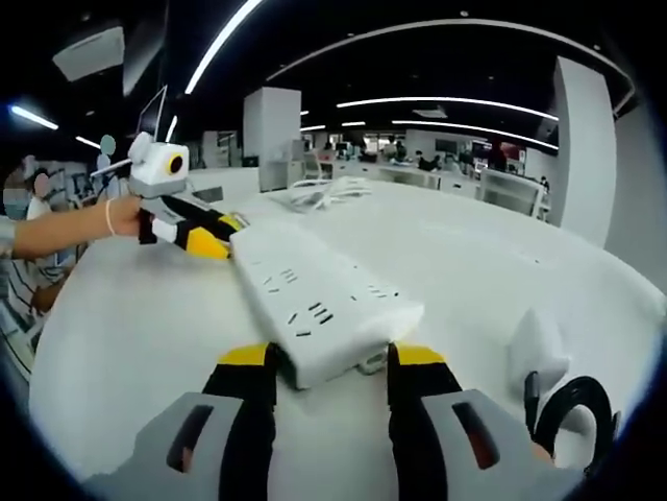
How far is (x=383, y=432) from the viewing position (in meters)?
0.081

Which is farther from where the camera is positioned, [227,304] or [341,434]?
[227,304]

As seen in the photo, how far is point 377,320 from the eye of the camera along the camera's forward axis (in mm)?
114

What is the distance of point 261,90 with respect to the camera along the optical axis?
11.570ft

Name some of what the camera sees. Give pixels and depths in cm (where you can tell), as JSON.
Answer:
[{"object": "white charger", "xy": [537, 350]}, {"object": "power strip", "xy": [313, 297], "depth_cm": 13.7}]

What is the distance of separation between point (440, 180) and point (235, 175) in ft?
6.902

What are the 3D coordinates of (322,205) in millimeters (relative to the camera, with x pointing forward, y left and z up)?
(456, 19, 94)

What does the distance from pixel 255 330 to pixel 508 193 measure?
148.8 centimetres

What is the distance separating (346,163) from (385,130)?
9.683ft

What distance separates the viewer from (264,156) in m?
4.013

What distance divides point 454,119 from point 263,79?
4410 mm

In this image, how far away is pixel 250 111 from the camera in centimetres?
389.8

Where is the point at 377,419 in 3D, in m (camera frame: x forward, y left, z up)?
(0.089, -0.024, -0.090)

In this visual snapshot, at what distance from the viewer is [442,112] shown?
3927 millimetres

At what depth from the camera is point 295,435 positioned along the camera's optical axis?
0.257ft

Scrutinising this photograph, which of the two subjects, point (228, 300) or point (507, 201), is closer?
point (228, 300)

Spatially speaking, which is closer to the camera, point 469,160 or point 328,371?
point 328,371

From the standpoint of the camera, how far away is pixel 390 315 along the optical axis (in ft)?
0.386
